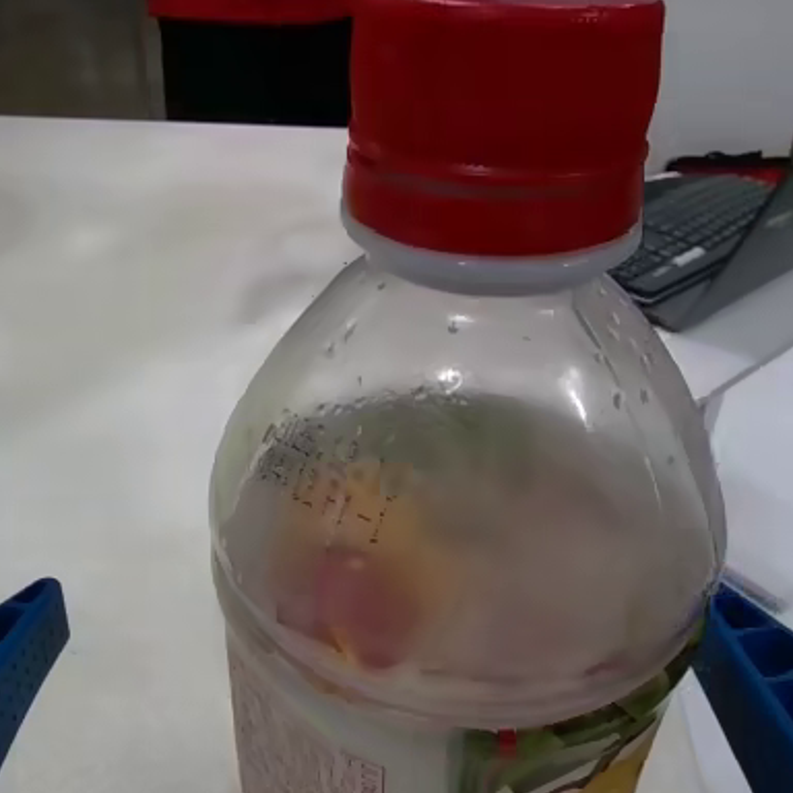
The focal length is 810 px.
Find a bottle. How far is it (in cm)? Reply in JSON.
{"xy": [461, 562], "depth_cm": 8.1}
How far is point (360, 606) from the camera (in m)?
0.08
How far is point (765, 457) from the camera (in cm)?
165.3
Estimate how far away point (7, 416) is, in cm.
37.5
